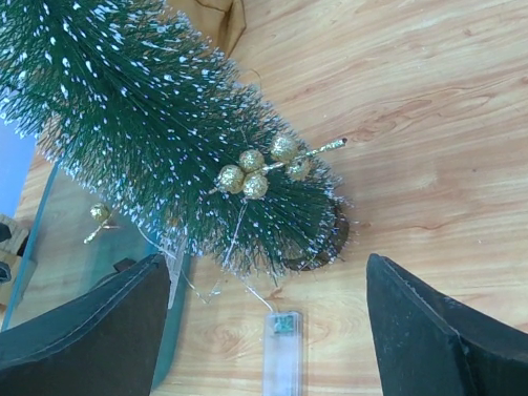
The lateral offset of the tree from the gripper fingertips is 6.0 centimeters to the left.
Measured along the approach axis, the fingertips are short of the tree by 7.2 centimeters.
